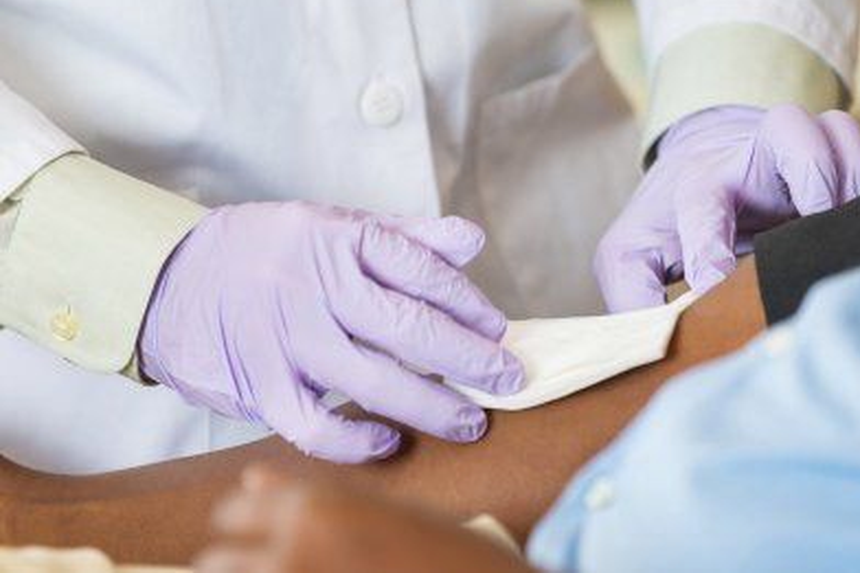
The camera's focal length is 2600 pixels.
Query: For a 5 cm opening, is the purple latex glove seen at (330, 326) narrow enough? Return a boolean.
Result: false
